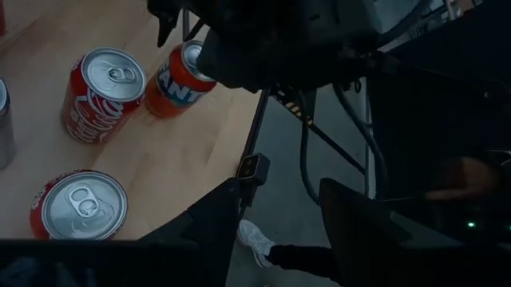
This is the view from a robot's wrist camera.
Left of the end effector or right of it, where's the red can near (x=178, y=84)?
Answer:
Left.
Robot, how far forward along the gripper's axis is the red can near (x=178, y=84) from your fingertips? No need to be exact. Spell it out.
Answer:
Two hundred nineteen millimetres.
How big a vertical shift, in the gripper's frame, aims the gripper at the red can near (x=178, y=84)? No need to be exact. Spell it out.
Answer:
Eighteen millimetres up.
